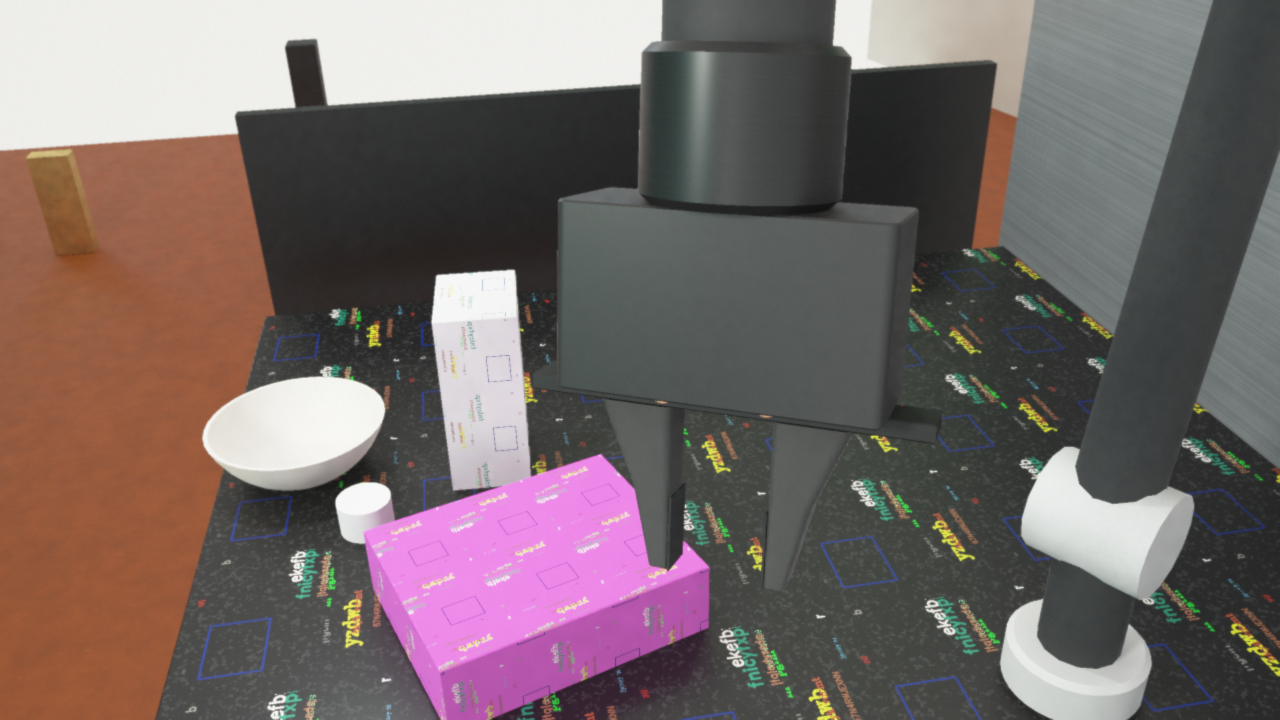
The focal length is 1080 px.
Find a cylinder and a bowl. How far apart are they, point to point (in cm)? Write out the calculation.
Cylinder: at (363, 510), depth ≈ 84.3 cm
Bowl: at (295, 432), depth ≈ 98.2 cm
Gap in the image plane ≈ 11.0 cm
Depth gap = 98.2 - 84.3 = 13.9 cm
Total distance = √(gap in the image plane² + depth gap²) = √(11.0² + 13.9²) = 17.7 cm
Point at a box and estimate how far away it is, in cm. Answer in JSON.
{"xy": [530, 589], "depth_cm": 71.7}
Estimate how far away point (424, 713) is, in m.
0.698
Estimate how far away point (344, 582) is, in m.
0.812
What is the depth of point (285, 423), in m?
0.982
